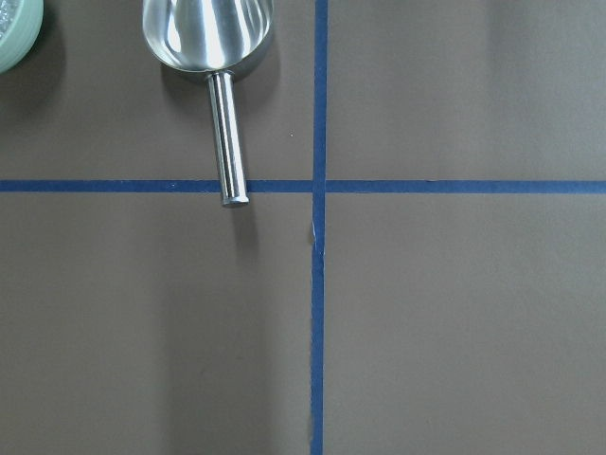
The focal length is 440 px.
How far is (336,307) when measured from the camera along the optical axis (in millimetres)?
353

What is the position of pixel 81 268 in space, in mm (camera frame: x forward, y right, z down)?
(361, -183, 35)

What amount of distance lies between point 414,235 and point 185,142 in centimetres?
20.1

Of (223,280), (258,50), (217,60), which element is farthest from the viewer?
(223,280)

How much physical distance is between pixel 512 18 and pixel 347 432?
357 mm

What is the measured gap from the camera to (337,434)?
35.3 centimetres

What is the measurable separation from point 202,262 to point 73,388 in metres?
0.150

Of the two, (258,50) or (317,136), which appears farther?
(317,136)

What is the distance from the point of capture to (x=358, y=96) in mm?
353

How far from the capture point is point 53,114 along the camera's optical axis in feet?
1.187

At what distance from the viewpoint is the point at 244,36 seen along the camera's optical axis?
1.091 ft

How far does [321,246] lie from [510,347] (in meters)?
0.170

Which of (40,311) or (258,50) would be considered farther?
(40,311)

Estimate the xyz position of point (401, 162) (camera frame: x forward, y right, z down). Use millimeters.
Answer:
(352, 79, -51)

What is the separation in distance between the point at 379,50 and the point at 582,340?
0.283 metres

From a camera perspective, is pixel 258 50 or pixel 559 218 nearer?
pixel 258 50

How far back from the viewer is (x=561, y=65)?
1.141 feet

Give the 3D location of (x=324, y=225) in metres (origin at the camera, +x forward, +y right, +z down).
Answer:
(0.354, 0.016, -0.001)

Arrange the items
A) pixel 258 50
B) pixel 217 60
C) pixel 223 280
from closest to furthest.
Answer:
pixel 258 50 < pixel 217 60 < pixel 223 280

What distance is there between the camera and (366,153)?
35.3cm

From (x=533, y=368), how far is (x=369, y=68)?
0.273 metres

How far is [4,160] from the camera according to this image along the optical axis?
36.3 centimetres

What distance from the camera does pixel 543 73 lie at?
34.8cm
